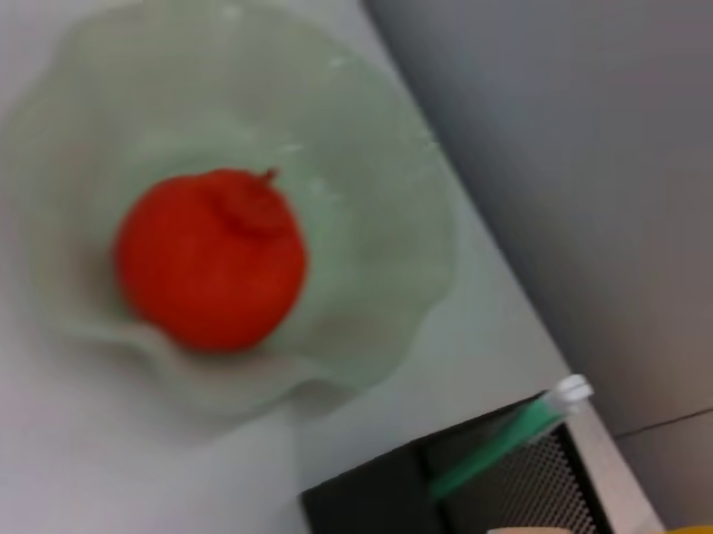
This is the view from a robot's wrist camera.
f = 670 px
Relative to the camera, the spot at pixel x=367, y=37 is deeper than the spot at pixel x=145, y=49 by 13.7 centimeters.
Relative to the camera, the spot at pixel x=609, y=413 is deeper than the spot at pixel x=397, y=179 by 8.6 centimeters.
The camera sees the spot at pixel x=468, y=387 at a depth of 38.5 centimeters.
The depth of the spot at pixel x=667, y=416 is 43.0 centimeters.
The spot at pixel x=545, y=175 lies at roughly 44.2 centimeters from the camera.
